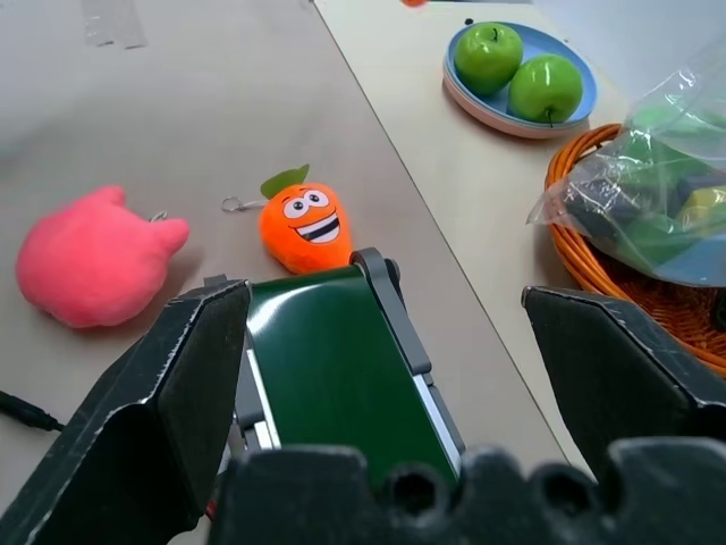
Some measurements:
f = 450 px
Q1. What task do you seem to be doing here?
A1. Handling plush toys near a small conveyor belt

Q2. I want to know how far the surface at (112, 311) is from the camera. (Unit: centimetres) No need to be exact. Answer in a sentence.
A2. The estimated depth of the surface at (112, 311) from the camera is 27 cm.

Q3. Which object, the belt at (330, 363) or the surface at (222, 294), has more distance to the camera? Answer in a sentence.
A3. Out of the belt at (330, 363) and the surface at (222, 294), the one further from the camera is the belt at (330, 363).

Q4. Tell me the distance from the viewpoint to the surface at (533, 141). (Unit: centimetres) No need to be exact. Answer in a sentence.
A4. The camera sees the surface at (533, 141) at a depth of 51 cm.

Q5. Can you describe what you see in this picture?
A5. Between dark gripper fingers there is a small green conveyor belt on a table, with a pink plush toy and a smiling orange plush toy nearby, and green apples on plates and a wicker basket holding a plastic bag further off.

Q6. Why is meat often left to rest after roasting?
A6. Resting lets the juices settle back through the meat, so less is lost when it is cut.

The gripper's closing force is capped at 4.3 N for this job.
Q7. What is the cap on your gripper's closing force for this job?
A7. The closing force is capped at 4.3 N.

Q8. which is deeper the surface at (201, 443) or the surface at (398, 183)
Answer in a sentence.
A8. In this photo, of the surface at (201, 443) and the surface at (398, 183), the more distant one is the surface at (398, 183).

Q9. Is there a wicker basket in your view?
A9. Yes, on the right

